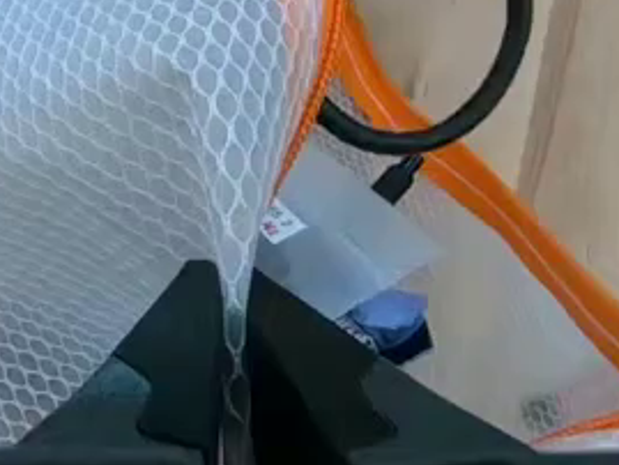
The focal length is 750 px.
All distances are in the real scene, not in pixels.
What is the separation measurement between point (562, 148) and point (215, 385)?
263 mm

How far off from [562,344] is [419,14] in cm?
14.6

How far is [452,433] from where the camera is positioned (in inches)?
2.56

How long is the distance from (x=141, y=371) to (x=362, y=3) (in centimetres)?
28.3

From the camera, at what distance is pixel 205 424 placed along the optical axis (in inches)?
2.50

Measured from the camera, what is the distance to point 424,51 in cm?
32.0

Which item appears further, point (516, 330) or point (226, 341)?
point (516, 330)

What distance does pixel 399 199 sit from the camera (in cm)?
28.1

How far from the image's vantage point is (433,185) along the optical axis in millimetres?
292

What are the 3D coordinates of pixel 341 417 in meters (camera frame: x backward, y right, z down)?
(-0.066, 0.002, 0.016)

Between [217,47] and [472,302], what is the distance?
0.603 ft

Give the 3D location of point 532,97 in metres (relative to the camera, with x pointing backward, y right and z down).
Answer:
(-0.318, 0.087, -0.055)

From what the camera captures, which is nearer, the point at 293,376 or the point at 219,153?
the point at 293,376

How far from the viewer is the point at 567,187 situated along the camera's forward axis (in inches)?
11.86

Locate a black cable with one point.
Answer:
(518, 3)

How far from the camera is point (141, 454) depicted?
0.116ft

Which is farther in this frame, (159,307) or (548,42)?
(548,42)

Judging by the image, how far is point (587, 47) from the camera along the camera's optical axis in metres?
0.334
